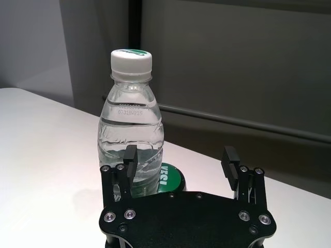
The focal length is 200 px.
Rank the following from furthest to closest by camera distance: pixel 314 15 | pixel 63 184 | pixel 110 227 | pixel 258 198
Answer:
pixel 314 15 → pixel 63 184 → pixel 258 198 → pixel 110 227

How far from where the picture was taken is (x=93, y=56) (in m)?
0.646

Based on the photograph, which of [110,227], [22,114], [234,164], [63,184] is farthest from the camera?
[22,114]

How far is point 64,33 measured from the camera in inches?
19.87

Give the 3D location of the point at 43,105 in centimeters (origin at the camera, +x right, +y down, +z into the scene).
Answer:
(-33.6, -5.7, 55.3)

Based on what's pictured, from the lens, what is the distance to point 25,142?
41.4cm

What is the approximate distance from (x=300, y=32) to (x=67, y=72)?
729 mm

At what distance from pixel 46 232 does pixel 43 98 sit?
443 millimetres

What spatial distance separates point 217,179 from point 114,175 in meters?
0.271

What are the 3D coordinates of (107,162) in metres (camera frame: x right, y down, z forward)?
(-0.052, 0.032, 0.180)

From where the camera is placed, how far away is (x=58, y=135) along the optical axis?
17.48 inches

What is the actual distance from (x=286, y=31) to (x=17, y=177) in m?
0.824

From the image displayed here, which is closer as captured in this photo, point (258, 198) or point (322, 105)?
point (258, 198)

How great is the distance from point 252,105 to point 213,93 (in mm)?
159

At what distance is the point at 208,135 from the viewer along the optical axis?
3.124 feet

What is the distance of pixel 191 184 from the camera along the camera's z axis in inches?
14.08

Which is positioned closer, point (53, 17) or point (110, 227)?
point (110, 227)

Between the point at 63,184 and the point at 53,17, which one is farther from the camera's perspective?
the point at 53,17

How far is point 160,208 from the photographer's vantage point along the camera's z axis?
0.348 feet

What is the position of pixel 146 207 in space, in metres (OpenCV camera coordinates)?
(-0.011, 0.043, 0.107)

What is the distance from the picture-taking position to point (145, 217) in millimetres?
101

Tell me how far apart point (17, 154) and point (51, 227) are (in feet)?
0.624

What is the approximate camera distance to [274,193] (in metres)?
0.355
